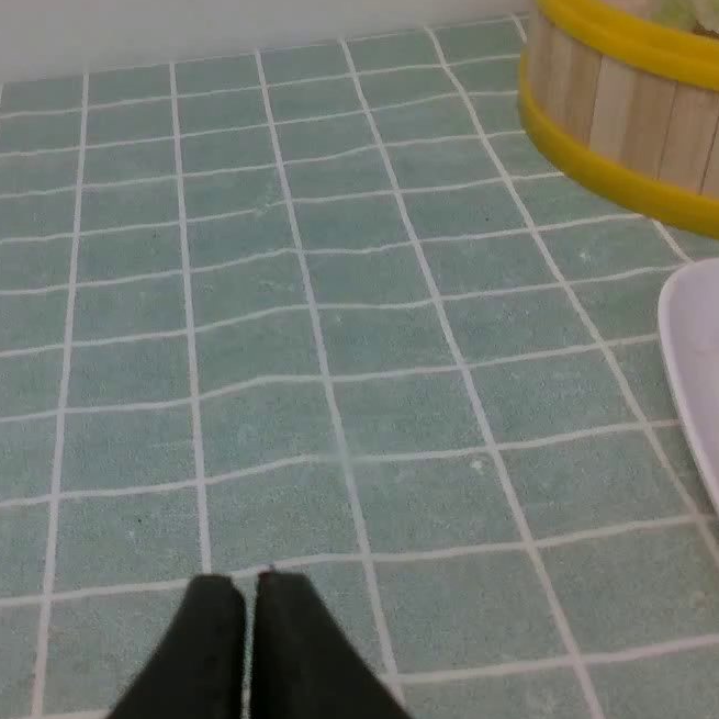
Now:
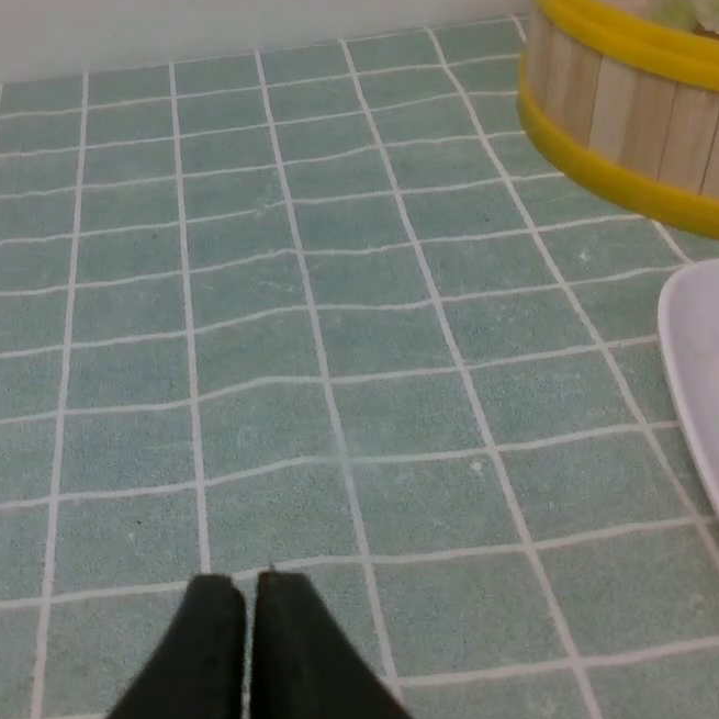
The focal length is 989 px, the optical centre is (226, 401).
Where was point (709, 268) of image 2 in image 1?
[710, 267]
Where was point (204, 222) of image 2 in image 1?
[205, 221]
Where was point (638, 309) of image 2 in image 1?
[638, 308]
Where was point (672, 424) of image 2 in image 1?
[672, 422]
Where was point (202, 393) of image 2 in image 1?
[203, 392]
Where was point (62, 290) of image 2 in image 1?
[62, 289]
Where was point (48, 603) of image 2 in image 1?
[49, 600]
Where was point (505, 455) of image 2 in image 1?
[505, 453]
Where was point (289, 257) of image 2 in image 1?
[289, 256]
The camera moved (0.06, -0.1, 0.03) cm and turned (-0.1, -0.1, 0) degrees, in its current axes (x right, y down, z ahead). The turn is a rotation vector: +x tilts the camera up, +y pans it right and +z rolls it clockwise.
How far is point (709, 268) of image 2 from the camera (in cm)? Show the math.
Same point in image 1: (710, 267)
Lens distortion: small
Corrected for the turn = (710, 267) rotated by (0.1, 0.1, 0) degrees = (712, 265)
Shift in x = 712 − 709 = 3 px, too small to triangulate
Estimated depth ≈ 33.2 cm
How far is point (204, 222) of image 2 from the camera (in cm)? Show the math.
Same point in image 1: (205, 221)
Lens distortion: small
Corrected for the turn = (205, 221) rotated by (0.1, 0.1, 0) degrees = (207, 219)
Shift in x = 207 − 204 = 3 px, too small to triangulate
Estimated depth ≈ 43.1 cm
